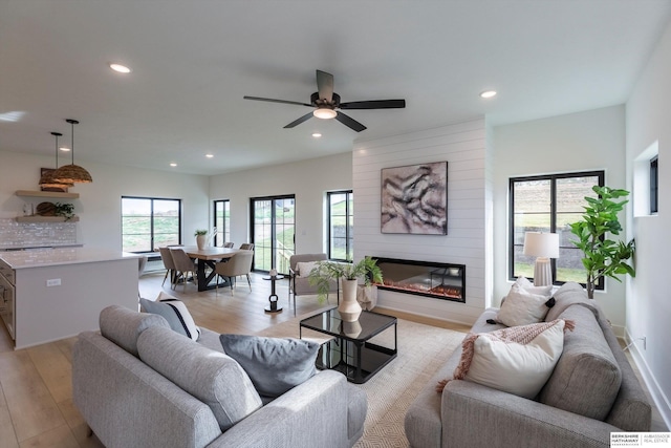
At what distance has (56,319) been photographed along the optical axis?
3617mm

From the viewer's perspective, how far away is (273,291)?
15.8 ft

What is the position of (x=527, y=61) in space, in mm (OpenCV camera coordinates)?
(1670, -1411, 2689)

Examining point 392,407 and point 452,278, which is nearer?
point 392,407

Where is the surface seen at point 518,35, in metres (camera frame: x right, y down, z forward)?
(1.36, -1.40, 2.30)

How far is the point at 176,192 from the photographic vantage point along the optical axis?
8625mm

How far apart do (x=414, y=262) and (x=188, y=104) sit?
3697 mm

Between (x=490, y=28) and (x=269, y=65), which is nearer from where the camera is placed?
(x=490, y=28)

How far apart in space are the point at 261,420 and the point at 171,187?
857cm

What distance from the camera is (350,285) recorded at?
3113 millimetres

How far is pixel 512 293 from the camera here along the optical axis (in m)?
2.94

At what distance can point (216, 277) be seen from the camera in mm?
6781

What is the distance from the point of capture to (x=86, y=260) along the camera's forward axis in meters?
3.78

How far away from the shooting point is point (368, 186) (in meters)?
5.18

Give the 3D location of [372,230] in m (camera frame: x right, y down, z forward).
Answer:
(0.62, 0.10, 5.15)

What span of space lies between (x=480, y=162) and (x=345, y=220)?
305cm

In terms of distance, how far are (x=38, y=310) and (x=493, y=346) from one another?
181 inches

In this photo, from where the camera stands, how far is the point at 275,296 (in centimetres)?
490

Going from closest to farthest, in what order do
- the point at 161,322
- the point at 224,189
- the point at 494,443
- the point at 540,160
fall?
1. the point at 494,443
2. the point at 161,322
3. the point at 540,160
4. the point at 224,189

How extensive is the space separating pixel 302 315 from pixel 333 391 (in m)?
3.15

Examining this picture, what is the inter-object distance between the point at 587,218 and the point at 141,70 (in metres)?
4.88

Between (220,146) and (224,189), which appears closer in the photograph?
(220,146)

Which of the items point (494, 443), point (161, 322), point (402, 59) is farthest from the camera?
point (402, 59)
